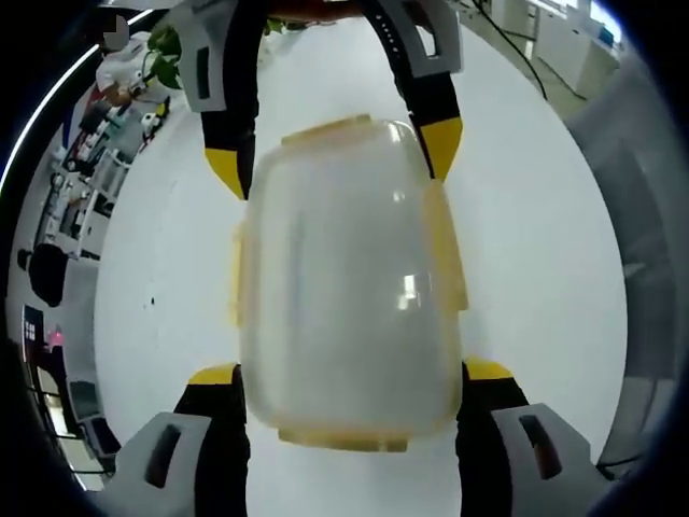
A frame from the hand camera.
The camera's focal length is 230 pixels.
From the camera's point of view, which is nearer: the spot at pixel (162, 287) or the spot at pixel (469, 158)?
The spot at pixel (469, 158)
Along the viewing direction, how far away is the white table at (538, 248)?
13.6 centimetres
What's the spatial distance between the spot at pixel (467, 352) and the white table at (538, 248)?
10.1 centimetres
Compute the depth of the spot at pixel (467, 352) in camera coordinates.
13.4 centimetres
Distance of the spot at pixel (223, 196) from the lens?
23.7 centimetres
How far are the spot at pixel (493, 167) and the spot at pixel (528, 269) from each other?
9.4 centimetres
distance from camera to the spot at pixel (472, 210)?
15.9 centimetres
